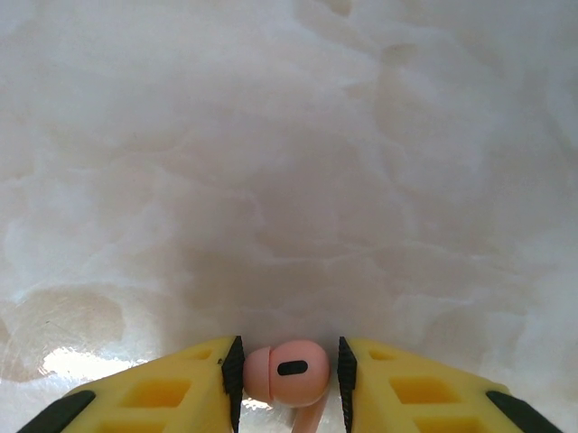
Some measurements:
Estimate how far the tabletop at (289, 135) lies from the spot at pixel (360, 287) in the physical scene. 43 millimetres
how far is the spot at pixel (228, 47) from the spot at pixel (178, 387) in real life 76 millimetres
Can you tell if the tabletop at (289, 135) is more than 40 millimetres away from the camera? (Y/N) Y
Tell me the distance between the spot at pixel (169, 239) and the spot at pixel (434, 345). 76 millimetres
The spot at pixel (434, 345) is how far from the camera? 97 millimetres
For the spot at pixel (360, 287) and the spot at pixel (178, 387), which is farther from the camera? The spot at pixel (360, 287)
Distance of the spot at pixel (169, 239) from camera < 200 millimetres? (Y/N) Y
